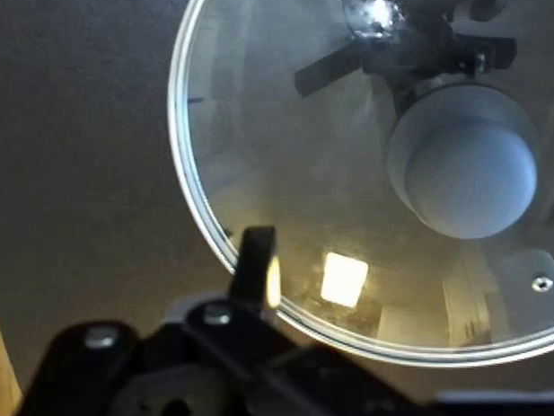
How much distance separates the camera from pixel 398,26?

I'd estimate 28.6 cm.

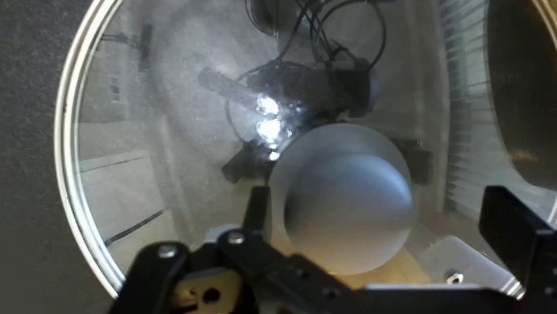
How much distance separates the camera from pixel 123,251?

I'd estimate 21.3 cm.

